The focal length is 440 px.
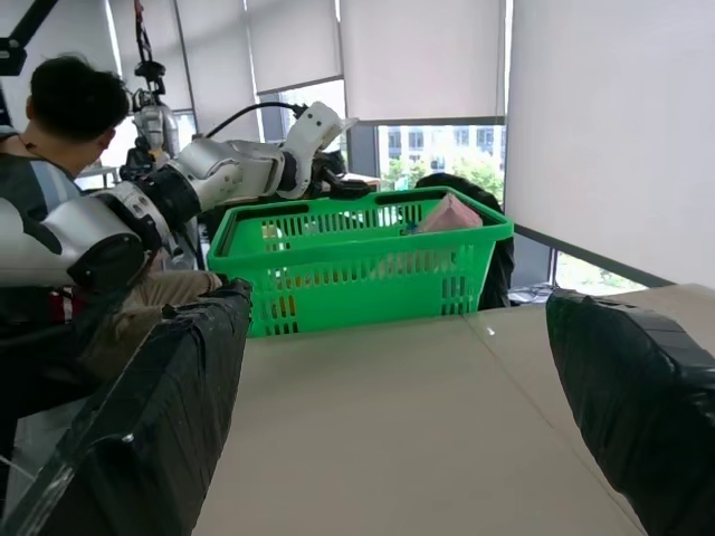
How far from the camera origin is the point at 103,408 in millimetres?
57

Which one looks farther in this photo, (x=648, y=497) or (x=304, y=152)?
(x=304, y=152)

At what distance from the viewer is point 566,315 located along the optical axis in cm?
9.1

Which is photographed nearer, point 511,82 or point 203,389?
point 203,389

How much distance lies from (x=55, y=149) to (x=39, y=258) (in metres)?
0.70

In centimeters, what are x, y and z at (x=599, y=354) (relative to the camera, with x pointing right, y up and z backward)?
(4.5, -1.6, -7.9)

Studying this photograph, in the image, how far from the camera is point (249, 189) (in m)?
0.47

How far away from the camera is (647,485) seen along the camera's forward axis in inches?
2.70

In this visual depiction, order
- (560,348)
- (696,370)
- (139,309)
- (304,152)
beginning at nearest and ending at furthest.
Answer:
(696,370), (560,348), (304,152), (139,309)

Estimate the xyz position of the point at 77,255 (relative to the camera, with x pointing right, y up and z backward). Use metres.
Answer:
(-0.216, 0.010, -0.344)

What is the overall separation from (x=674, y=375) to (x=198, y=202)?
0.41 metres

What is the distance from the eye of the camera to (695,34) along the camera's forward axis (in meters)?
0.73

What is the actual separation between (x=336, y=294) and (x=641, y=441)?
1.609 feet

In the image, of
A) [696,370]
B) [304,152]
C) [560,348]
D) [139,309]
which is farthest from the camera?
[139,309]

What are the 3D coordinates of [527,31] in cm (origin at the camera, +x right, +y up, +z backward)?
(42.8, 57.4, -106.1)

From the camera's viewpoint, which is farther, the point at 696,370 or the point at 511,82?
the point at 511,82

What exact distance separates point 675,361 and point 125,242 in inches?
14.93

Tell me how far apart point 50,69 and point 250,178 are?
0.62 m

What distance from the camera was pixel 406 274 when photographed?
564 millimetres

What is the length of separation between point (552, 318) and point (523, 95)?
3.869ft

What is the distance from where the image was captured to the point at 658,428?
65 millimetres

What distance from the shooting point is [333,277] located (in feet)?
1.77

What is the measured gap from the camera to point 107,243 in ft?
1.15
